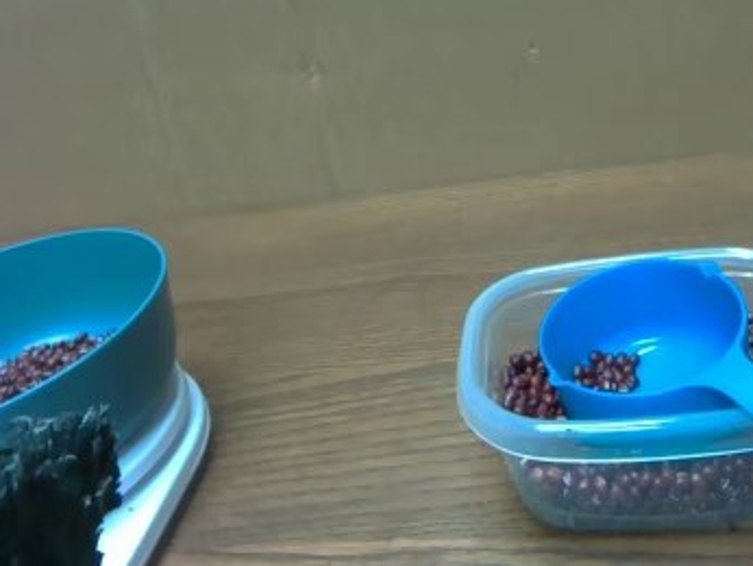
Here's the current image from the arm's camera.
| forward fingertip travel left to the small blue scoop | 21.3cm |
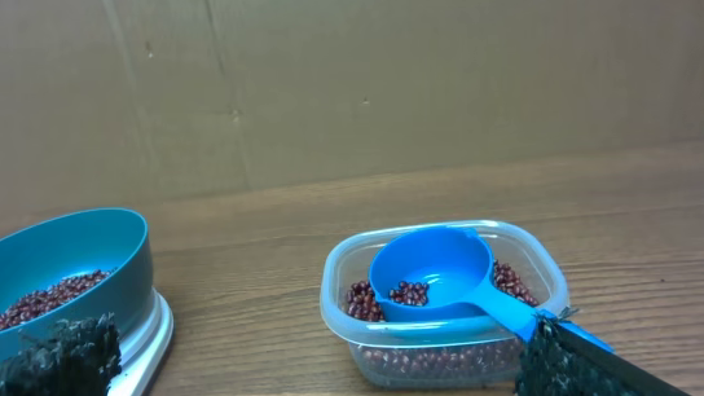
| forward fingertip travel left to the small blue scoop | 21.3cm |
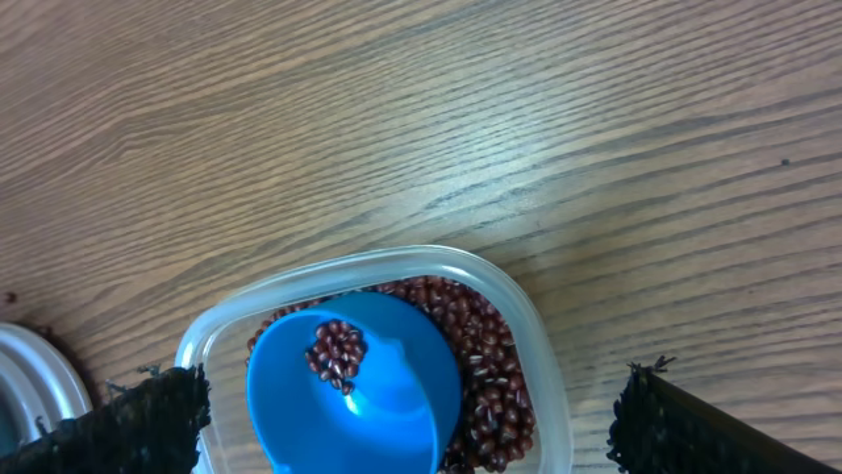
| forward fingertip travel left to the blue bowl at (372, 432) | 7.3cm |
